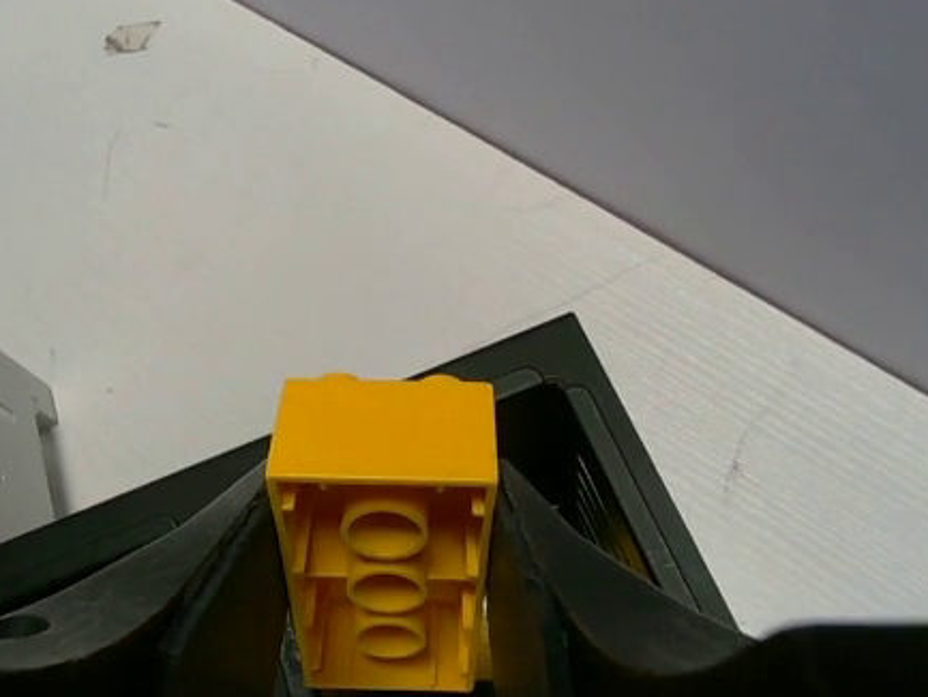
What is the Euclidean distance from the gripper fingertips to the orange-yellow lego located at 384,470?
about 3.1 cm
